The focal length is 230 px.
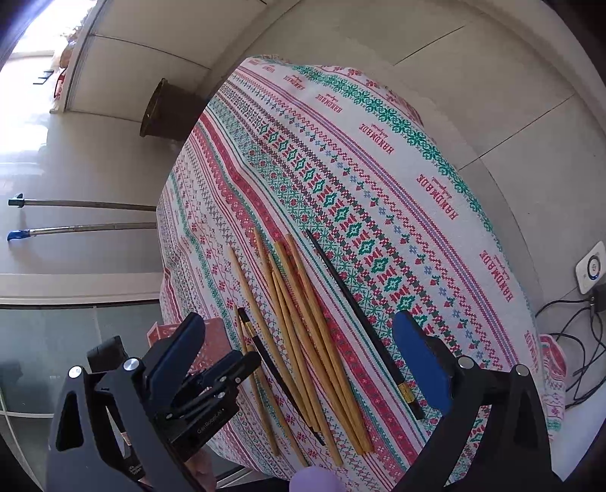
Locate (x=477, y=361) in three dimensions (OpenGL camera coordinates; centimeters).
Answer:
(12.8, -8.0, -11.7)

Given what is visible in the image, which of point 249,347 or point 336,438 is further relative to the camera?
point 249,347

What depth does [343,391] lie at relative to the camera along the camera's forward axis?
18.2 centimetres

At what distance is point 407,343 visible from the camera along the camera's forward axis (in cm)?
9.4

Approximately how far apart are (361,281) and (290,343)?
101 millimetres

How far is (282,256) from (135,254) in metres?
0.640

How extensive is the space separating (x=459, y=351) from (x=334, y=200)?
16.0 cm

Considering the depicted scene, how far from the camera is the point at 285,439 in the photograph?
236 mm

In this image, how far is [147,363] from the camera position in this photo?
6.7cm

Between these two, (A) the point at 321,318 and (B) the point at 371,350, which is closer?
(B) the point at 371,350

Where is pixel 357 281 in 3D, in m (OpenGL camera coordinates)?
(0.047, -0.025, -0.185)

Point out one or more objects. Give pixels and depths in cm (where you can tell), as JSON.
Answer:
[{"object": "dark bin", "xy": [167, 109], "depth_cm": 65.2}, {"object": "patterned tablecloth", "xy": [378, 196], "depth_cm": 17.3}, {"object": "wall socket", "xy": [590, 269]}]

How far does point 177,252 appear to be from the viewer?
16.10 inches

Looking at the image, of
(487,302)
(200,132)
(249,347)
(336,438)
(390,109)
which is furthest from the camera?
(200,132)

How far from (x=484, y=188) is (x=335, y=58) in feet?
1.718

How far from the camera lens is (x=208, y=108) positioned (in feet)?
1.154

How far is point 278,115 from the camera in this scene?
0.234 m

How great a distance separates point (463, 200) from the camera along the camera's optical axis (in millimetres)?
132
